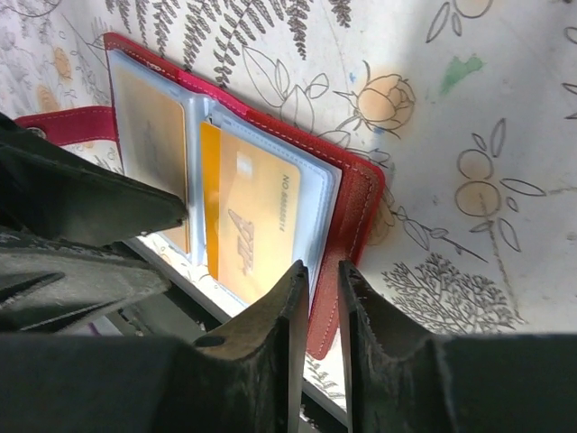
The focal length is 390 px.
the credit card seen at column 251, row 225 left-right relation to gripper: left
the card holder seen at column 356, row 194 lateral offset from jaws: right 1.1 centimeters
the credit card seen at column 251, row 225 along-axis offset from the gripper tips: 2.2 centimeters
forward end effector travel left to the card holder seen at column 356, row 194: 1.0 centimeters
